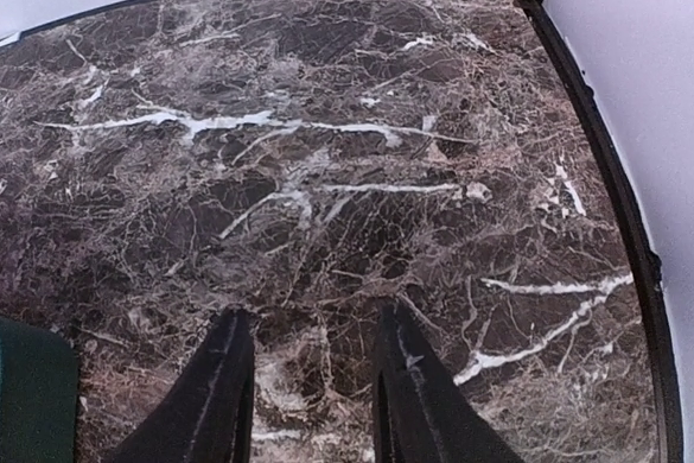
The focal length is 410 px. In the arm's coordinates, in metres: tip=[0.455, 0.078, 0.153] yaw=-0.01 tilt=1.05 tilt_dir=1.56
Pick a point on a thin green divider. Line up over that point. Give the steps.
Thin green divider: at (7, 372)
Spot straight below the gripper: (317, 352)
Gap right in the picture: about -0.135 m
Gap up in the picture: about -0.025 m
Picture right, in the arm's axes = (cos(yaw), sin(yaw)) = (cos(-0.01), sin(-0.01)) = (1.000, -0.010)
Picture up, in the arm's axes = (-sin(yaw), cos(yaw)) = (0.010, 1.000)
Move = gap right * picture right + gap up * picture up = -0.135 * (1.000, -0.010) + (-0.025) * (0.010, 1.000) = (-0.135, -0.024) m
Goal = tip + move = (0.455, 0.078) + (-0.135, -0.024) = (0.320, 0.054) m
Length of the move = sqrt((-0.135)^2 + (-0.024)^2) = 0.137 m
Already lined up (within 0.02 m)? 0.137 >= 0.02, so no
